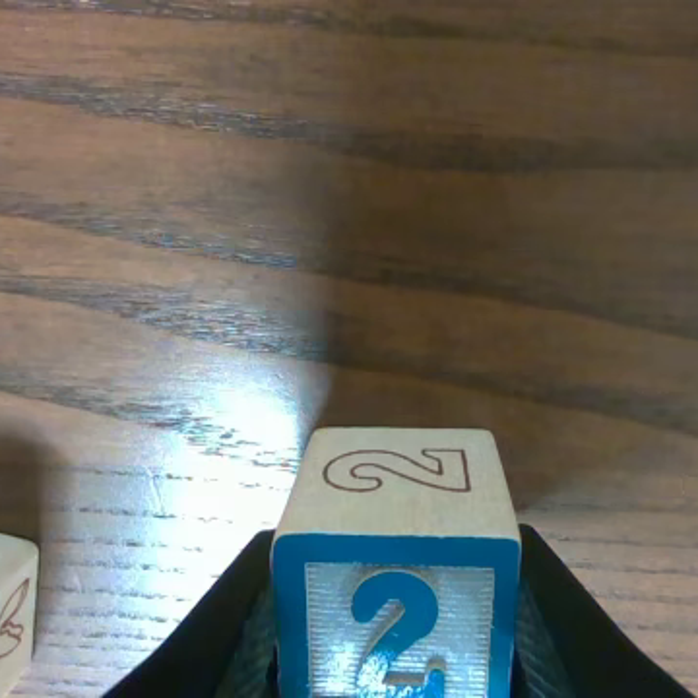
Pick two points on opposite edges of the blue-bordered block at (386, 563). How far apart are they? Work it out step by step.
True span ≈ 2.9 cm
Endpoints: (272, 563), (518, 563)
Span in the image = 518 - 272 = 246 px
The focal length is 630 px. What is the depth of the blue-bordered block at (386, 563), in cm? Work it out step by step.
Depth = focal length × true span / span in the image = 630 × 2.9 / 246 = 7.4 cm
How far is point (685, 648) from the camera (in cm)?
11.2
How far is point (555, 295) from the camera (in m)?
0.095
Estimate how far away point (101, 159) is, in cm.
9.3
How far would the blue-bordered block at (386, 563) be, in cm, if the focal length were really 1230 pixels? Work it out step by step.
Depth = focal length × true span / span in the image = 1230 × 2.9 / 246 = 14.5 cm
